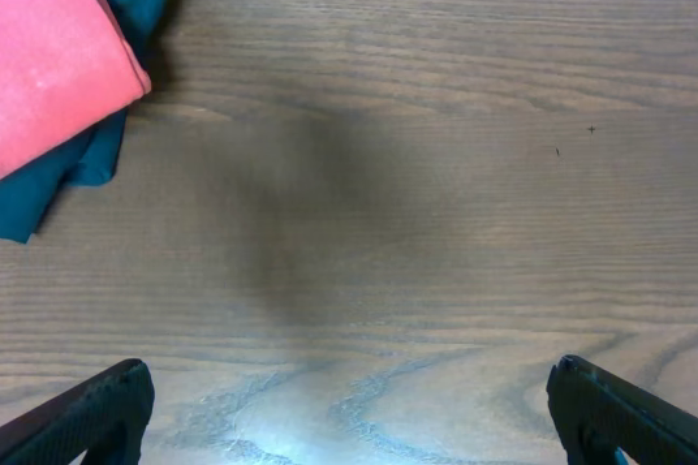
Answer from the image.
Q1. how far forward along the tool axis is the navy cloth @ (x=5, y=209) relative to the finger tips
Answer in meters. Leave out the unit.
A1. 0.160

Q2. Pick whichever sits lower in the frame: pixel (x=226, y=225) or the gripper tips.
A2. the gripper tips

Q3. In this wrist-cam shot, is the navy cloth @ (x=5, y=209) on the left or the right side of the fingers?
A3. left

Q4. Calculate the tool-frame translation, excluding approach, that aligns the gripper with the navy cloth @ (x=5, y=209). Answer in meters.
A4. left 0.207, down 0.026

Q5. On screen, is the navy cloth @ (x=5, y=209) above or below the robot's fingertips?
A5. above

